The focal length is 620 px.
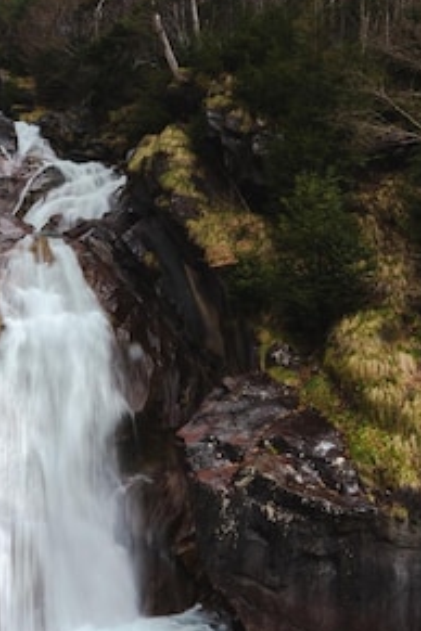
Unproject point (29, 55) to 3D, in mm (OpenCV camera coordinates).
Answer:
(-8497, -12267, 27066)

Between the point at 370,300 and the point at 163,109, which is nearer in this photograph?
the point at 370,300

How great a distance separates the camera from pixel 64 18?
26662 mm

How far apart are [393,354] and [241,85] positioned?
6970mm

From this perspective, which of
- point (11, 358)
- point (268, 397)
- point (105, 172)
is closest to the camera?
point (268, 397)

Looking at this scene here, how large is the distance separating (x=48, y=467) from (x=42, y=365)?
1944 mm

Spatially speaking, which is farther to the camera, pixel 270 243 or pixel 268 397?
pixel 270 243

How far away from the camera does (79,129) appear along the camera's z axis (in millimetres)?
23530

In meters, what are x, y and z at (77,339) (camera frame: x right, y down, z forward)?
(-2.79, 0.47, 12.51)

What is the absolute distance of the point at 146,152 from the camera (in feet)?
48.7

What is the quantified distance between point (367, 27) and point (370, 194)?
5.97 meters

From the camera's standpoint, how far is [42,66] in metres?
26.3

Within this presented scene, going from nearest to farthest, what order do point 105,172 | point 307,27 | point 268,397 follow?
point 268,397 → point 307,27 → point 105,172

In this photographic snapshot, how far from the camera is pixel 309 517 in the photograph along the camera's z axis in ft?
26.9

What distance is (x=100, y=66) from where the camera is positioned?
22469mm

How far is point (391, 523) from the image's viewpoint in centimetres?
809

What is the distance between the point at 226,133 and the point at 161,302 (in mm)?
3966

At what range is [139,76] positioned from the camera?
66.9ft

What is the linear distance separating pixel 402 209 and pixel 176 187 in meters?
4.75

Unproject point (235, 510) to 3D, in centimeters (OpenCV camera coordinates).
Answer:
(27, 250, 838)

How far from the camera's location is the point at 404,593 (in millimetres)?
8002

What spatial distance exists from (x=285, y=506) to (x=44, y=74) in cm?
2382
